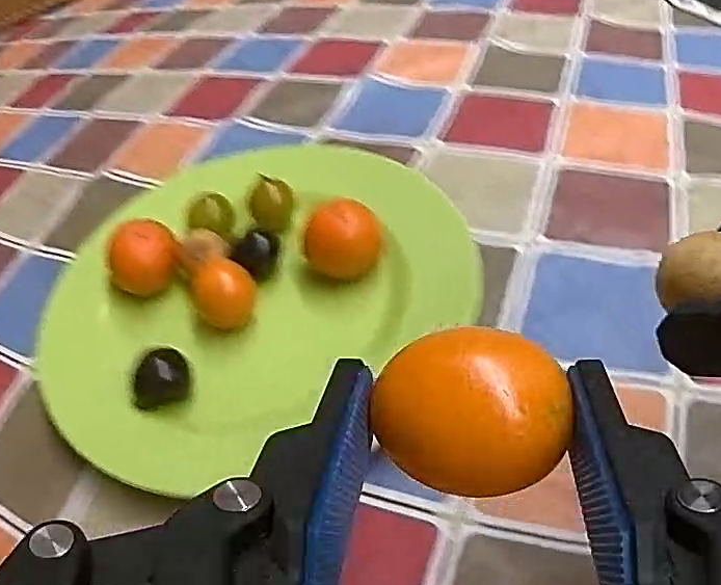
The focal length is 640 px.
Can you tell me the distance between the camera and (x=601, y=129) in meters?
0.378

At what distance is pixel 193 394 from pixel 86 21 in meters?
0.636

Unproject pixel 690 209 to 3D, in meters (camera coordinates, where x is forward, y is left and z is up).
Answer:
(0.316, -0.180, 0.043)

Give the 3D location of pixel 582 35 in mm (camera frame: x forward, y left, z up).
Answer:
(479, -182, 214)

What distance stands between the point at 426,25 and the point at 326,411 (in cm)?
49.6

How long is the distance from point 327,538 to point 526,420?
1.57 inches

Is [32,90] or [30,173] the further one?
[32,90]

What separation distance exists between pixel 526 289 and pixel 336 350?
9.4 cm

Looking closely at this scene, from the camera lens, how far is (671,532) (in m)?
0.072

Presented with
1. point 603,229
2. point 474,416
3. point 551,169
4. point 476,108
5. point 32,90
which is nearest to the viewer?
point 474,416

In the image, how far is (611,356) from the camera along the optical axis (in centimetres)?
26.1

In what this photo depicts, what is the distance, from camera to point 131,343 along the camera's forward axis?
30.4 centimetres

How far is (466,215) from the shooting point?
340 mm

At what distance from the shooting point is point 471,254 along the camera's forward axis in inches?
11.44

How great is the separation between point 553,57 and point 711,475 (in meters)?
0.355

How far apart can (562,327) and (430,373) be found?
0.608ft

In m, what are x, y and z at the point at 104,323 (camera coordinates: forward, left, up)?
(0.310, 0.132, -0.018)

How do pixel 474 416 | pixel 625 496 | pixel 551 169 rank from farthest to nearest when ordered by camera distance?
pixel 551 169
pixel 474 416
pixel 625 496

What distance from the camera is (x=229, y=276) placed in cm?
29.1

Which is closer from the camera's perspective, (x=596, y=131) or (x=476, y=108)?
(x=596, y=131)

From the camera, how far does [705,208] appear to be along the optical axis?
314 millimetres

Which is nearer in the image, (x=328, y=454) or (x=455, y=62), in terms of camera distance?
(x=328, y=454)

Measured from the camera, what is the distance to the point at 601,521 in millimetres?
84
